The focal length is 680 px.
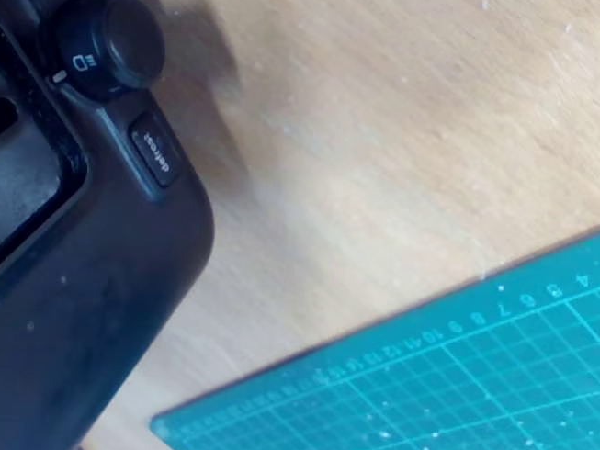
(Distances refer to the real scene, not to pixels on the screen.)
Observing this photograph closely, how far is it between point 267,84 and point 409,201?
0.082 metres

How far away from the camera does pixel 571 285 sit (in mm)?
301

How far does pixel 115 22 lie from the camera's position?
0.771 feet

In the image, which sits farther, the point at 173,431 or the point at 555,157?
the point at 173,431

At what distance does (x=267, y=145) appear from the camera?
320 mm

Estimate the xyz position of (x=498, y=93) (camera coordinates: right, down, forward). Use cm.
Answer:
(7.7, -5.1, 26.1)

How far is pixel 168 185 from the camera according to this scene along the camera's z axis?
27.9 centimetres

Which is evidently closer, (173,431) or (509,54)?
(509,54)

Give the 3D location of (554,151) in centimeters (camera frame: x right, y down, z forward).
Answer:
(10.0, -2.9, 26.7)

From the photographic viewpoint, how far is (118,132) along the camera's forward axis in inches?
10.09

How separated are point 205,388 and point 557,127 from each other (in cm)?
30.6

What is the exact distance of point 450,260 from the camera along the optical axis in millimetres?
321

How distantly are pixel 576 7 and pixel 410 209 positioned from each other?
11.4 centimetres

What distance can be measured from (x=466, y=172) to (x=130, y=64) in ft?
0.466

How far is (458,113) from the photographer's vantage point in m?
0.273

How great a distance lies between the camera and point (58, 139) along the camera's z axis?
0.785ft

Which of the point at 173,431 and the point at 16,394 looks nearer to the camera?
the point at 16,394
